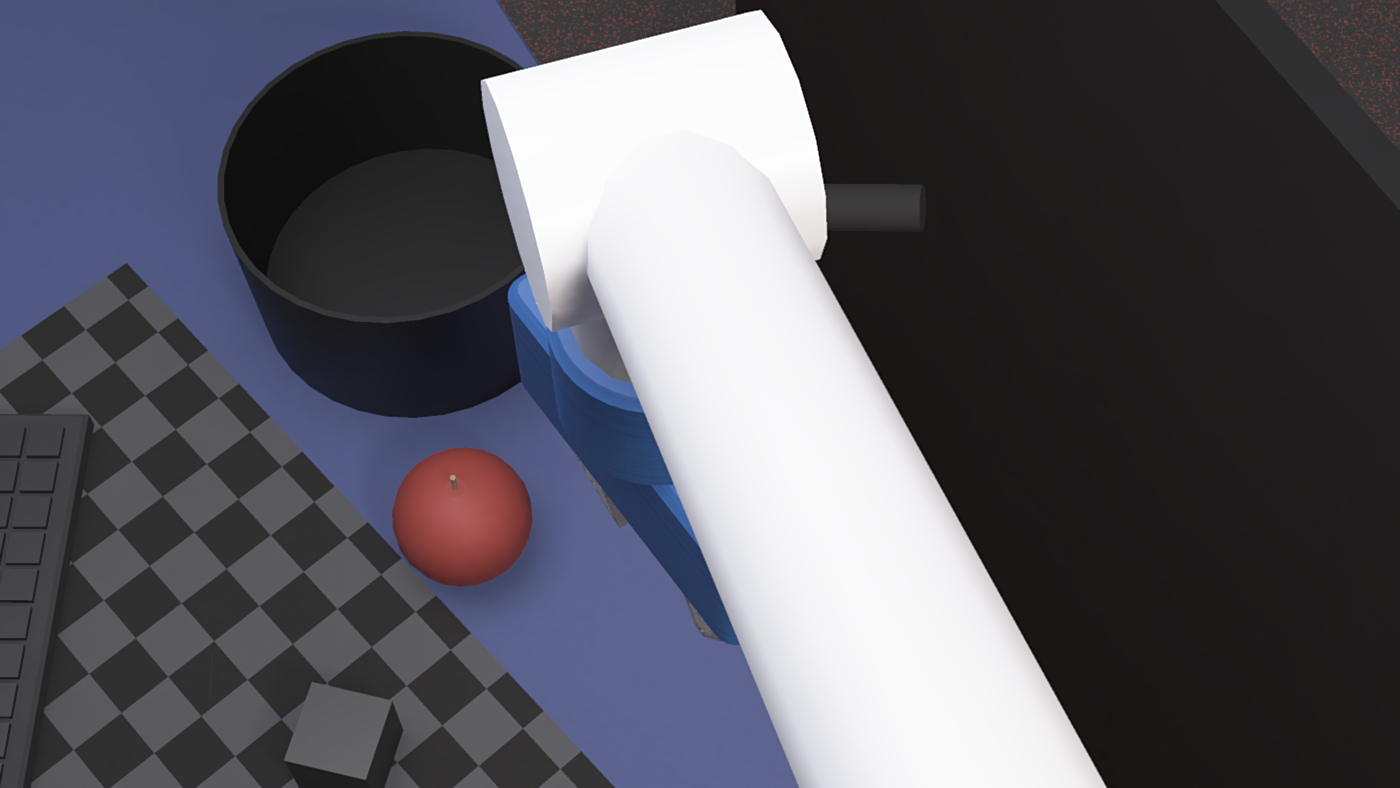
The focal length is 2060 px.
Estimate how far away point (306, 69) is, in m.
1.02
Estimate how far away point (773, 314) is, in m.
0.45
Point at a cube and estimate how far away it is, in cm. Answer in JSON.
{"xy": [343, 740], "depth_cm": 90.1}
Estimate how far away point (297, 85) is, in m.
1.02
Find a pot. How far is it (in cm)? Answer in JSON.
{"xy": [403, 222], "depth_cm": 107.6}
